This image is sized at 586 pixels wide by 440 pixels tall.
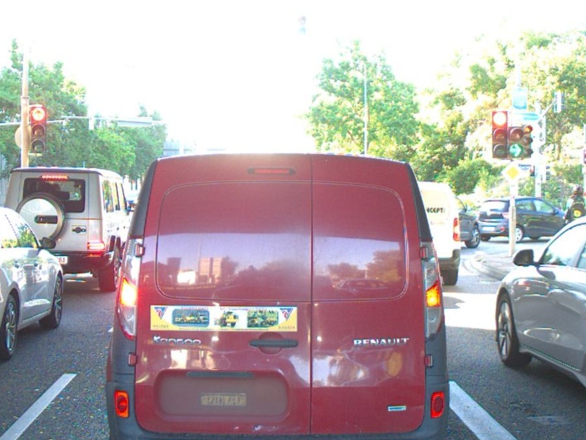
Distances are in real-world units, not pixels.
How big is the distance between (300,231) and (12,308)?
5.78 m

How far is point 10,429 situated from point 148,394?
2.55 meters

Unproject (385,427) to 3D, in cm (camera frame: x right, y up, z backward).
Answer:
(44, -94, -509)

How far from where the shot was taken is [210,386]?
5.06m

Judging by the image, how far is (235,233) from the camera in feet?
16.7

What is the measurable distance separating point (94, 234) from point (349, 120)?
58.2 meters

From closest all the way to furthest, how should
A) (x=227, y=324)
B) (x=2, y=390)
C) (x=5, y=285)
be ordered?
(x=227, y=324), (x=2, y=390), (x=5, y=285)

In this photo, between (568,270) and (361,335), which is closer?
(361,335)

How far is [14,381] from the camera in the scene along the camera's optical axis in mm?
9041

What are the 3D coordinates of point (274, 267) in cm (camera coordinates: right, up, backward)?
(-9, -22, -506)

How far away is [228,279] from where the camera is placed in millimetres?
5041

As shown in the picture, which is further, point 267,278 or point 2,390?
point 2,390

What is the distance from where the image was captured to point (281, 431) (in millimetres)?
5013

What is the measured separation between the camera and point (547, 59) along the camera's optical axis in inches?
2767

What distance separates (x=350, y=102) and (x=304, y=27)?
4930 cm

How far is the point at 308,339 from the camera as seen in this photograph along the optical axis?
5.06 meters

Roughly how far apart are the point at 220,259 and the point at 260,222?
0.26 m

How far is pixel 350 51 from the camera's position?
246 feet

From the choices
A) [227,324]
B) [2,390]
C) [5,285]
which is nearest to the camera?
[227,324]

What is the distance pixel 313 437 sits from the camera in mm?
4996

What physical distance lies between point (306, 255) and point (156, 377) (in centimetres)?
91

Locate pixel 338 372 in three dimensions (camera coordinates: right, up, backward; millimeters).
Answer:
(221, -696, -5079)

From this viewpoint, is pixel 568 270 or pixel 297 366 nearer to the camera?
pixel 297 366
